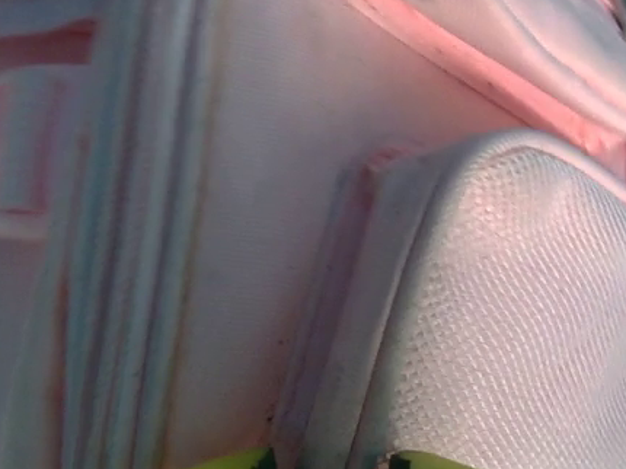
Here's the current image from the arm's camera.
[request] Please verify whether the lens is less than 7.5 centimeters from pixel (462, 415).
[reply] nope
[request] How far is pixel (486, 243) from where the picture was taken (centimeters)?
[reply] 11.5 centimeters
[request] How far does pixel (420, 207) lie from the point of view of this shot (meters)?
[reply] 0.108 meters
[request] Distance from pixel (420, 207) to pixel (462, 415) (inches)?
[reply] 1.7 inches
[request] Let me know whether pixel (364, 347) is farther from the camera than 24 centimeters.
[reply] nope
